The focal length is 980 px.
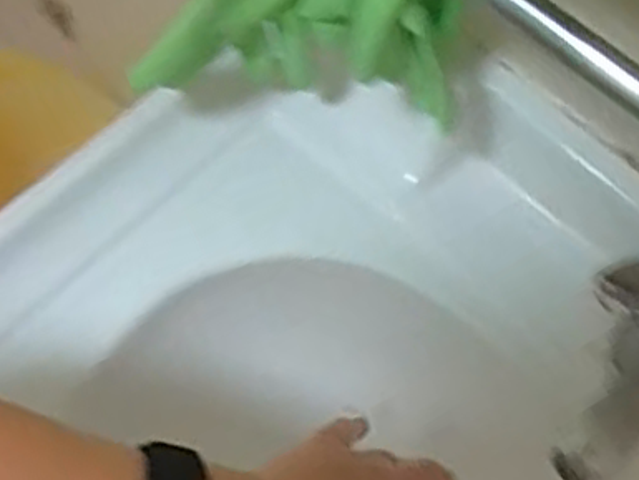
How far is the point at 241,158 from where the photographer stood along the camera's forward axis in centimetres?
63.3

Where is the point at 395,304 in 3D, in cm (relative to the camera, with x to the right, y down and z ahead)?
(5.1, 4.3, 66.2)

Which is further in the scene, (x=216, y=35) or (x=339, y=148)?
(x=339, y=148)

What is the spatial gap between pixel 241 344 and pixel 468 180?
18.3 cm

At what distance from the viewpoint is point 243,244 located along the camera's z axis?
24.78 inches

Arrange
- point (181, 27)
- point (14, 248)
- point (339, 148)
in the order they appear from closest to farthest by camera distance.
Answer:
point (181, 27), point (14, 248), point (339, 148)

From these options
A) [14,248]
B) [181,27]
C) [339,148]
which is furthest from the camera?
[339,148]

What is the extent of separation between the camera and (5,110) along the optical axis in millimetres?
1068

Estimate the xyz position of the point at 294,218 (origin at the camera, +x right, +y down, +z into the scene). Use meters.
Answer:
(-0.016, -0.014, 0.638)

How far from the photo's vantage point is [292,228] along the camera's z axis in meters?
0.638

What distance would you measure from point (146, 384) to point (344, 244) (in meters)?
0.155

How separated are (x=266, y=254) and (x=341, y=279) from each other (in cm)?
5.2

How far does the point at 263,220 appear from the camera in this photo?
24.95 inches

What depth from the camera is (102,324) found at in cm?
59.1

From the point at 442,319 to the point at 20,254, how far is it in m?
0.281

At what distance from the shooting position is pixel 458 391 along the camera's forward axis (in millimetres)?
710

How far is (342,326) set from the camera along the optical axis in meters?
0.667

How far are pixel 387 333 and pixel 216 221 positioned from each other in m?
0.144

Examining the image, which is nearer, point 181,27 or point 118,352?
point 181,27

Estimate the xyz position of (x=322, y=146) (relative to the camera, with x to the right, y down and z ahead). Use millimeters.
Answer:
(2, -60, 636)

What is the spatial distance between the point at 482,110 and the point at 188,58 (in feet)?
0.630

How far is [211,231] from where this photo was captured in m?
0.622
